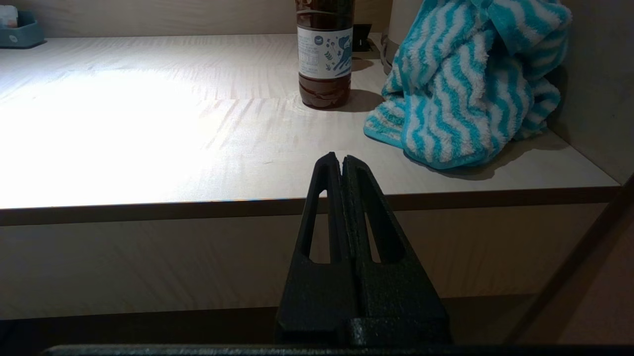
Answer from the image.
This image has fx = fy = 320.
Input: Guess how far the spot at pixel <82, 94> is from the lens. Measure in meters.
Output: around 0.451 m
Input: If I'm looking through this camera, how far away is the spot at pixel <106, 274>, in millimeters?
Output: around 320 mm
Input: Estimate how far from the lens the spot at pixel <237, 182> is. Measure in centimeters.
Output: around 29.2 cm
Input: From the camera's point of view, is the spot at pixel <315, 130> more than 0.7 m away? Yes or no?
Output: no
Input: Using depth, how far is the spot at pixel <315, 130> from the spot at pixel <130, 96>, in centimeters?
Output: around 28.0 cm
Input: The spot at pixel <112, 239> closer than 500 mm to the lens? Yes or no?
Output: yes
